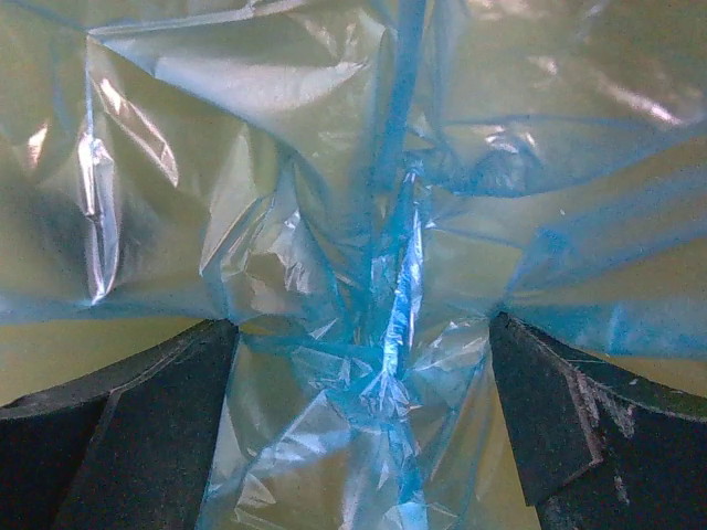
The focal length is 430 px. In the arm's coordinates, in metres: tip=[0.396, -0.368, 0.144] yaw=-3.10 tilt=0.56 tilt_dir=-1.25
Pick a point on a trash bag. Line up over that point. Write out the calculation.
Trash bag: at (355, 179)
Going straight down, the gripper lands at: (361, 321)
Error right in the image ≈ -0.005 m
Error up in the image ≈ 0.045 m
Image right, in the arm's axes = (cos(yaw), sin(yaw)) = (cos(-3.10), sin(-3.10)) = (-0.999, -0.042)
Image up, in the arm's axes = (-sin(yaw), cos(yaw)) = (0.042, -0.999)
Move = error right × image right + error up × image up = -0.005 × (-0.999, -0.042) + 0.045 × (0.042, -0.999) = (0.007, -0.045) m
New position = tip + move = (0.396, -0.368) + (0.007, -0.045) = (0.403, -0.413) m
Length of the move = √(0.007² + (-0.045)²) = 0.046 m
Lined up before moving (within 0.02 m)? 0.046 ≥ 0.02, so no
